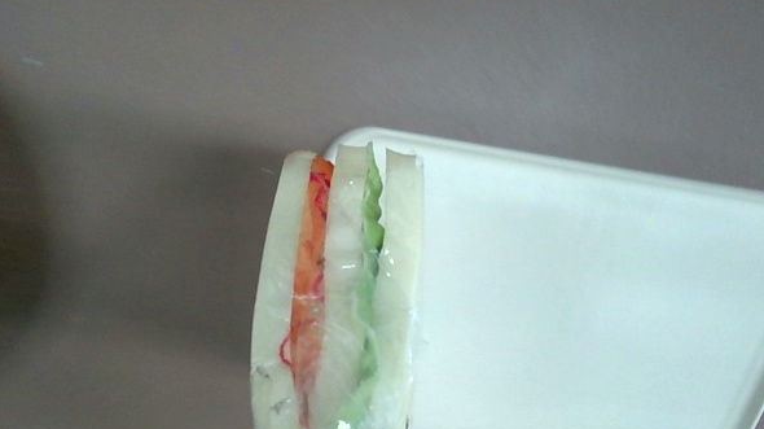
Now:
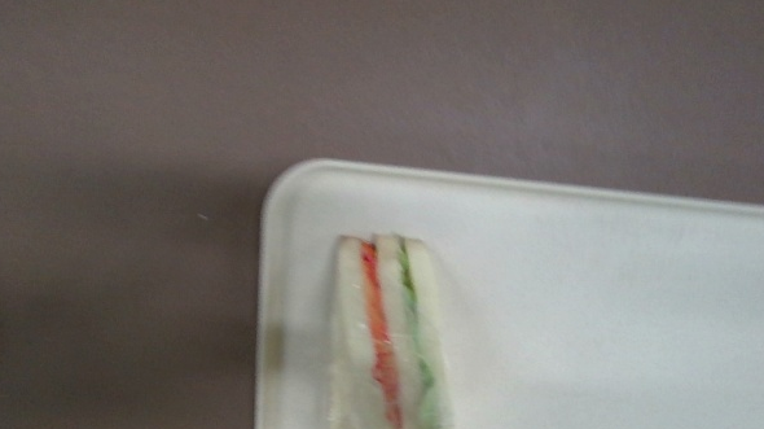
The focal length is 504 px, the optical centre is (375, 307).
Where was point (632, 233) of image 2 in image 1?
[615, 203]
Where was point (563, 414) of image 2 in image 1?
[549, 348]
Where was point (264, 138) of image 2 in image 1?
[322, 105]
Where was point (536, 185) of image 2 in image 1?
[543, 159]
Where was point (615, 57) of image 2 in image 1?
[615, 56]
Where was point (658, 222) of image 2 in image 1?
[636, 194]
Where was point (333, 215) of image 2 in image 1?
hidden
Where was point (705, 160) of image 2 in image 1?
[676, 145]
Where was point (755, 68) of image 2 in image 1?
[721, 73]
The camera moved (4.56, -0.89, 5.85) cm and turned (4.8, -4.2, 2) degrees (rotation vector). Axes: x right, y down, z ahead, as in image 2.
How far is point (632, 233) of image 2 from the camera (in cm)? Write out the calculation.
Same point in image 1: (615, 203)
Lens distortion: small
Corrected for the turn = (615, 203) rotated by (-4.8, 4.2, -2) degrees = (655, 234)
Disparity in x = 655 - 632 = 23 px
Pixels from centre = 655 - 375 = 280 px
Depth = (focal length × move right - pixels from centre × move ahead) / disparity = (504 × 4.56 - 280 × 5.85) / 23 = (2298.24 - 1638) / 23 = 660.24 / 23 = 28.7 cm
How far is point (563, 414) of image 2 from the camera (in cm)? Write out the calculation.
Same point in image 1: (549, 348)
Lens distortion: small
Corrected for the turn = (549, 348) rotated by (-4.8, 4.2, -2) degrees = (596, 386)
Disparity in x = 596 - 563 = 33 px
Pixels from centre = 596 - 375 = 221 px
Depth = (focal length × move right - pixels from centre × move ahead) / disparity = (504 × 4.56 - 221 × 5.85) / 33 = (2298.24 - 1292.85) / 33 = 1005.39 / 33 = 30.5 cm
